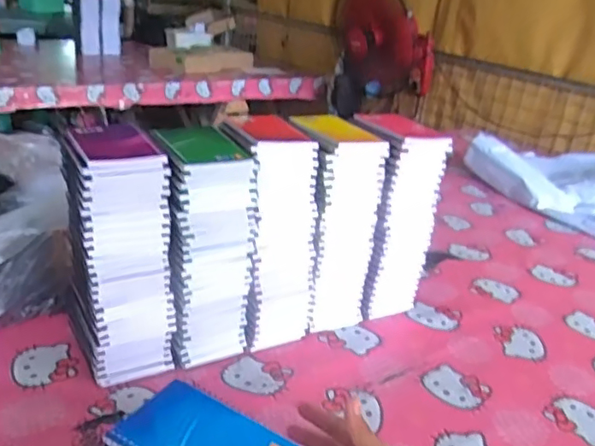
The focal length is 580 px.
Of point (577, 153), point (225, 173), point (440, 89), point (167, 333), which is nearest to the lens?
point (225, 173)

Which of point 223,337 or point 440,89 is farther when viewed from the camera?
point 440,89

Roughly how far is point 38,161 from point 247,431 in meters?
0.55

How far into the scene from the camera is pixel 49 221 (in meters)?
0.82

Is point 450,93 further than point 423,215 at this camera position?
Yes

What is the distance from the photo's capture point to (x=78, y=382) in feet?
2.31

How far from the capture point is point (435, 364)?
2.656ft

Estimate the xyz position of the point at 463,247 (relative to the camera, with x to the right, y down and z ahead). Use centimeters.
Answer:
(33.7, 4.9, 116.9)

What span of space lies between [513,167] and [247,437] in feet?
3.85

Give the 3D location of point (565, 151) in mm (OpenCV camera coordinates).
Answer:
(911, -243, 1961)

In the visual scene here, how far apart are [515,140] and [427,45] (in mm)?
546

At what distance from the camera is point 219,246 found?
69.1cm

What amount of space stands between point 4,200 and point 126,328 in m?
0.22

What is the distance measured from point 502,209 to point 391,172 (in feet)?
2.35

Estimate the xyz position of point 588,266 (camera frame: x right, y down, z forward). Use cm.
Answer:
(58.9, 8.7, 116.7)

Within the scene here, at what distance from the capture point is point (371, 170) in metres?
0.78

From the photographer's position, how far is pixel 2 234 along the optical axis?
0.71 m

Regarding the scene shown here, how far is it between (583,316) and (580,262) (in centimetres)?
24.6

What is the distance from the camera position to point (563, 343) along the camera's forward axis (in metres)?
0.89

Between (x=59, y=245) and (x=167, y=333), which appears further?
(x=59, y=245)

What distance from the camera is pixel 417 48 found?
2.37 m

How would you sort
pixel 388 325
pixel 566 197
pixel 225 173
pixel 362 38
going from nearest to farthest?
pixel 225 173
pixel 388 325
pixel 566 197
pixel 362 38

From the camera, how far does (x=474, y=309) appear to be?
0.97 metres
